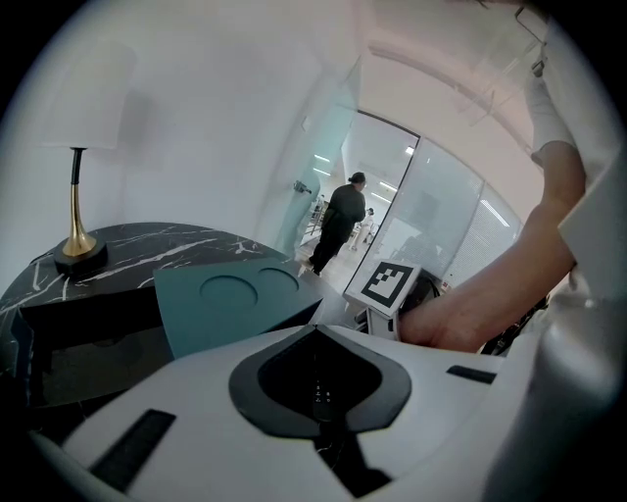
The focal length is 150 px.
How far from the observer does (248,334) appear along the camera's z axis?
145 millimetres

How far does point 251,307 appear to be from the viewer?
18.4 cm

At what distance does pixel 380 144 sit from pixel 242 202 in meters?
2.13

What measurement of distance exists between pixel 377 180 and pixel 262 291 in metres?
2.39

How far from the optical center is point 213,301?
161 mm

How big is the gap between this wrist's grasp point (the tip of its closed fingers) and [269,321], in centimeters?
10.1

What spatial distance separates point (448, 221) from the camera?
1.53 m

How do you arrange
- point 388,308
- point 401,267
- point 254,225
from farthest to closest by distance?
1. point 254,225
2. point 401,267
3. point 388,308

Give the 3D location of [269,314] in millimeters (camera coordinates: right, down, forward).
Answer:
(-61, 85, 187)

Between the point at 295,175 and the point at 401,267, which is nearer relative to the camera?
the point at 401,267

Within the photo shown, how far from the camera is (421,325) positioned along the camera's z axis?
114 mm

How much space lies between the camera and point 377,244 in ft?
6.16

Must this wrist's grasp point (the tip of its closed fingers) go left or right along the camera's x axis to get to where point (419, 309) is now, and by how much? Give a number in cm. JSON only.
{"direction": "right", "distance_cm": 9.9}

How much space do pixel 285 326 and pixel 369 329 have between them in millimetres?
117

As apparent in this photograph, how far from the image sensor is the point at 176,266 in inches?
9.94

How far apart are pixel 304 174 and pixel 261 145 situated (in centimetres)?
62.2

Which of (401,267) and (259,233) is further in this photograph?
(259,233)

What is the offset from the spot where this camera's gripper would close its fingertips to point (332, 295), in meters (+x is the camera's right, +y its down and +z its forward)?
(0.046, 0.082, 0.328)

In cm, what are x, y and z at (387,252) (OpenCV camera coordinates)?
(97.1, 1.4, 185.9)

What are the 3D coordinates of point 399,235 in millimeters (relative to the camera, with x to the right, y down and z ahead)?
(1099, -204, 1768)

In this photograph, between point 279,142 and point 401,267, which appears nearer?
point 401,267

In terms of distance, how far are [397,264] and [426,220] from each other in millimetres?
2033

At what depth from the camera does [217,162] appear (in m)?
0.49

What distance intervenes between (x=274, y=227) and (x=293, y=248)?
663 millimetres

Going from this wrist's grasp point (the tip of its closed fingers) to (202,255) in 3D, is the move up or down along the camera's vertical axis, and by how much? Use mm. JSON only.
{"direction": "up", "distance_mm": 43}

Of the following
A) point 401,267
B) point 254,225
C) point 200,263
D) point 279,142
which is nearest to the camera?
point 401,267

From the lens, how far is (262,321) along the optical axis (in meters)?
0.17
